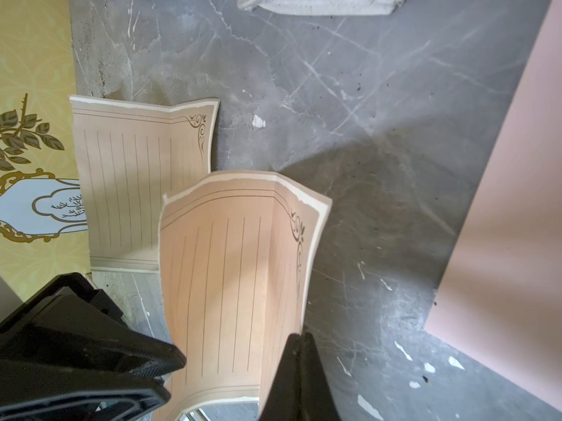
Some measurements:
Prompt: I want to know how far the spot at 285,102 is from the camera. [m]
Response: 0.17 meters or so.

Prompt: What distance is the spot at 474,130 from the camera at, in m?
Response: Close to 0.10 meters.

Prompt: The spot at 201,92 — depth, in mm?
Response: Maybe 237 millimeters.

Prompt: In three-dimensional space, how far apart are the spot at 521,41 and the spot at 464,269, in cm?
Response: Close to 9 centimeters.

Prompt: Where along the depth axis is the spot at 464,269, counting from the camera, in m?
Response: Its depth is about 0.10 meters.

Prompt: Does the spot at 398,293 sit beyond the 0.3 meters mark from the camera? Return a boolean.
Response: false

